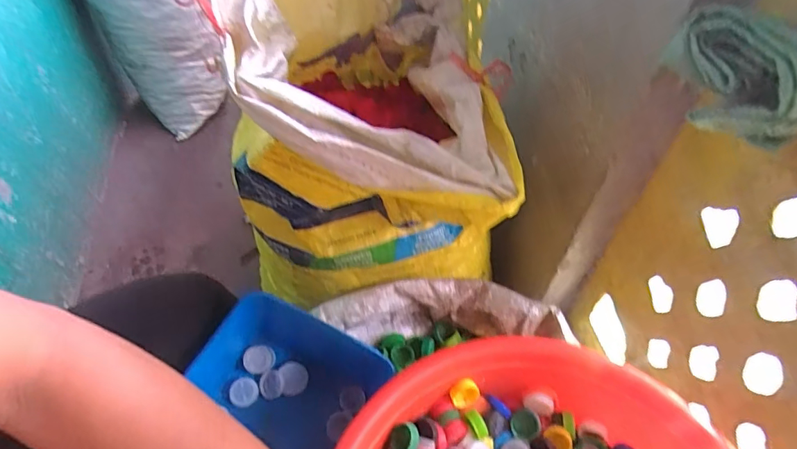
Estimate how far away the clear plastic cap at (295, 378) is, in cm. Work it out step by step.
Edges: (291, 361), (291, 396)
Physical size ≈ 4.4 cm
Size in the image = 396 - 361 = 35 px
Focal length ≈ 470 px
Depth = focal length · physical size / size in the image = 470 · 4.4 / 35 = 59.1 cm
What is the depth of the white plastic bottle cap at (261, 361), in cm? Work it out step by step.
Edges: (242, 359), (276, 359)
Physical size ≈ 4.1 cm
Size in the image = 276 - 242 = 34 px
Depth = focal length · physical size / size in the image = 470 · 4.1 / 34 = 56.7 cm
